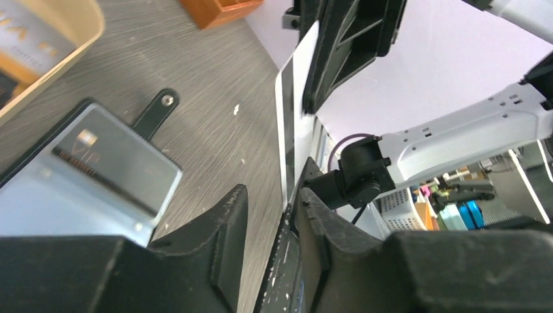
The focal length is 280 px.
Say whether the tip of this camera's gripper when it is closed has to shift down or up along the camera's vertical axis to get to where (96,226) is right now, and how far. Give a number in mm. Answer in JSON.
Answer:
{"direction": "down", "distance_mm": 29}

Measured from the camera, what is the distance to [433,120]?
395 mm

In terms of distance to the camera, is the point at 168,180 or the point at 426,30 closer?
the point at 168,180

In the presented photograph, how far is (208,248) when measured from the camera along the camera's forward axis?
0.070 m

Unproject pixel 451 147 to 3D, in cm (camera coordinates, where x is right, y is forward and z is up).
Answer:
(23.1, 36.9, 1.5)

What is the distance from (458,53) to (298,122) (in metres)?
0.629

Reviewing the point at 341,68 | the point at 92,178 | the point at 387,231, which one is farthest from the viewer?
the point at 387,231

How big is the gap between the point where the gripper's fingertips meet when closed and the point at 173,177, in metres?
0.141

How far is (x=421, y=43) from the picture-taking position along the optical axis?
0.603m

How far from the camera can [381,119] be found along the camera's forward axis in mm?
716

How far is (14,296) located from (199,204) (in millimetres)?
266

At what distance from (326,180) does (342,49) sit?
1.052 feet

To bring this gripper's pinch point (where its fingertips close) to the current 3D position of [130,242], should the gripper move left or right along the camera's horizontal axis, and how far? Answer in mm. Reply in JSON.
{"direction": "left", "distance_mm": 18}

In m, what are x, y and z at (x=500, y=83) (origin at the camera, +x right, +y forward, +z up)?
(0.486, 0.604, 0.162)

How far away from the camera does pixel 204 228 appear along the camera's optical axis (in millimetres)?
88

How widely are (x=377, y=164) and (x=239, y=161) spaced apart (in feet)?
0.636

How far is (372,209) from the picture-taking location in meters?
0.796

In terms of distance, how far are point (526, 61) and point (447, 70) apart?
0.141 meters

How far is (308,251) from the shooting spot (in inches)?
4.19

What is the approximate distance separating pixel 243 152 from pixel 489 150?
32.5cm

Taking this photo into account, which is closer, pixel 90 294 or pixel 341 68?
pixel 90 294

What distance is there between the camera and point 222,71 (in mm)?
443

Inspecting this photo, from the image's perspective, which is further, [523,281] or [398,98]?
[398,98]

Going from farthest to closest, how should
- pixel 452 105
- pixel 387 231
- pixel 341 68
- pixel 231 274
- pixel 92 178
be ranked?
pixel 387 231 → pixel 452 105 → pixel 92 178 → pixel 341 68 → pixel 231 274

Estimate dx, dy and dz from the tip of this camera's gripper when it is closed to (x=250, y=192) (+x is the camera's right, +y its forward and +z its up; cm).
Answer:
(-3.2, 21.8, -2.7)

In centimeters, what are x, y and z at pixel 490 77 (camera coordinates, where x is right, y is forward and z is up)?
(46.2, 60.3, 17.6)

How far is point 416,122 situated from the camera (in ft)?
2.290
